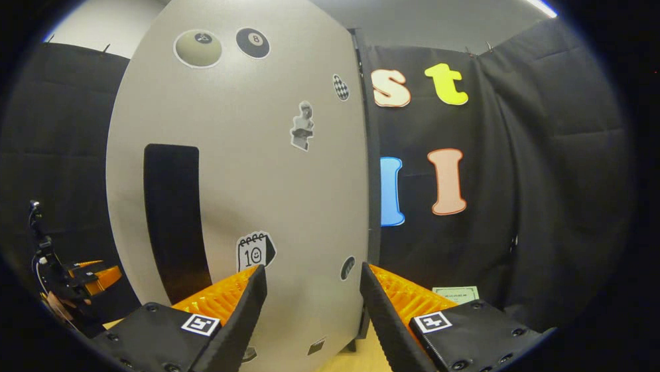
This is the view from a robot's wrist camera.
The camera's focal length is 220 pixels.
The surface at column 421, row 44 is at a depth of 85 centimeters.
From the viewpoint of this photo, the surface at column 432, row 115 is 81 centimeters away.
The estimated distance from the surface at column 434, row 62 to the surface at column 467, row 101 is 30 centimeters.
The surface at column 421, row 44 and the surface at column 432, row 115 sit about 55 centimeters from each other.
